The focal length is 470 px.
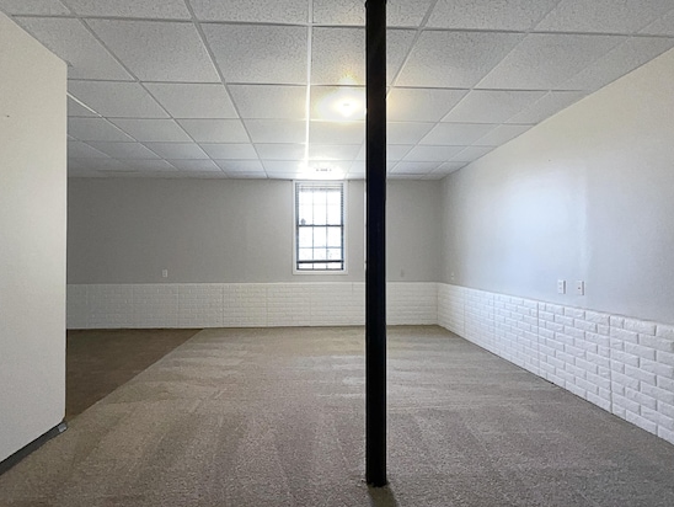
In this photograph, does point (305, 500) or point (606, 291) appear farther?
point (606, 291)

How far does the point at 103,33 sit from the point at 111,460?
2559mm

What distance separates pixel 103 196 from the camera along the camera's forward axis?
7.87 metres

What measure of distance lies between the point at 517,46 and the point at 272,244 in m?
5.66

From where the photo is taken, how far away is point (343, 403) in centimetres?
385

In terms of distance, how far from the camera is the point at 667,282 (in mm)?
3190

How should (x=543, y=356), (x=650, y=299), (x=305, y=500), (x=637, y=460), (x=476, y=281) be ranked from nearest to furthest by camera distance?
1. (x=305, y=500)
2. (x=637, y=460)
3. (x=650, y=299)
4. (x=543, y=356)
5. (x=476, y=281)

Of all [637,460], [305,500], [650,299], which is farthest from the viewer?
[650,299]

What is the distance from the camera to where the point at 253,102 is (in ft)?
13.5

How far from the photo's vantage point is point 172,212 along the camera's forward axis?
7975mm

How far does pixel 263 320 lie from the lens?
807cm

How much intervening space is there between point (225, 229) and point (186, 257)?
0.82 m

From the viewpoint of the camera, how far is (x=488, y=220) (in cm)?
617

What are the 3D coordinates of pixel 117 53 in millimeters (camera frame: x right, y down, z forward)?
(-1462, -1330, 3116)

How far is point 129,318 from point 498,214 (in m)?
6.04

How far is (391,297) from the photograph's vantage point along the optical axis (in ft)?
27.0

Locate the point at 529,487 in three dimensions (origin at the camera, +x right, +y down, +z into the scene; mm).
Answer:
(986, 1203, 2456)

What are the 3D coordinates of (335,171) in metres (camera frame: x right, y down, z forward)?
(-0.03, -1.29, 7.46)

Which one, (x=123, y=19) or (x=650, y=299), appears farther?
(x=650, y=299)

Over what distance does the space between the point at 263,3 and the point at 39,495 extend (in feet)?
9.17

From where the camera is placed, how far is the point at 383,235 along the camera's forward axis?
99.3 inches

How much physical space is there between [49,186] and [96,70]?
0.97m
